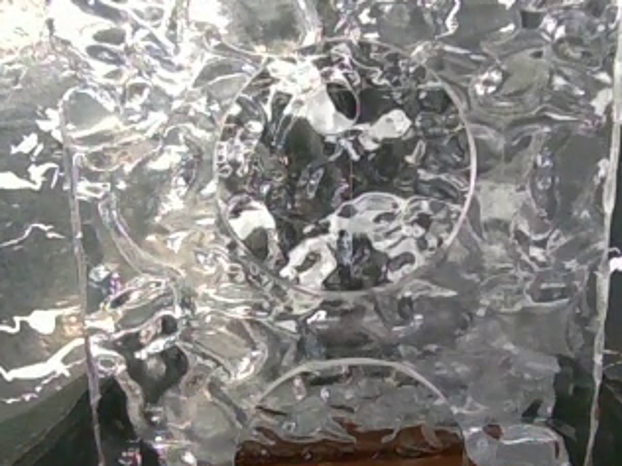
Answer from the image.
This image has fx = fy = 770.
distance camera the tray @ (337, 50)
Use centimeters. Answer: about 10.1 centimetres
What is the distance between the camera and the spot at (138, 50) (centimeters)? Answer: about 10.2 centimetres
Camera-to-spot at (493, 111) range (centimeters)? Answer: about 10.3 centimetres
